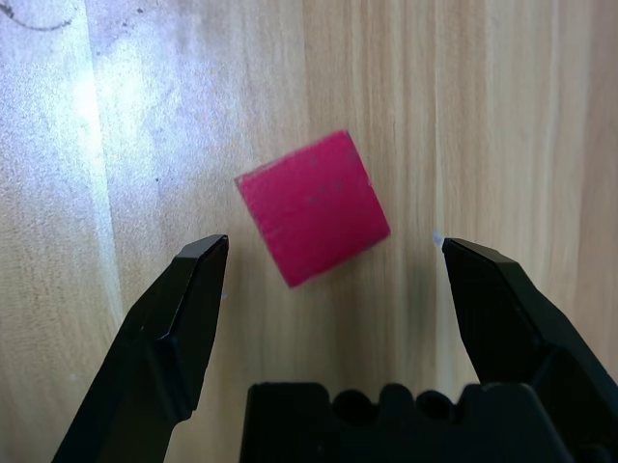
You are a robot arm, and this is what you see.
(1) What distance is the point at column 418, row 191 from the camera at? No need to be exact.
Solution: approximately 17 centimetres
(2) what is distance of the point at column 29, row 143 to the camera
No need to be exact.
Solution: approximately 14 centimetres
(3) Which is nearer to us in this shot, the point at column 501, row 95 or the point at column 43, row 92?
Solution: the point at column 43, row 92
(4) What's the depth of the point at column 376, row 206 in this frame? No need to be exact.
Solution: approximately 16 centimetres
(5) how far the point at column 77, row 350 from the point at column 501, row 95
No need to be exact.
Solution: approximately 21 centimetres
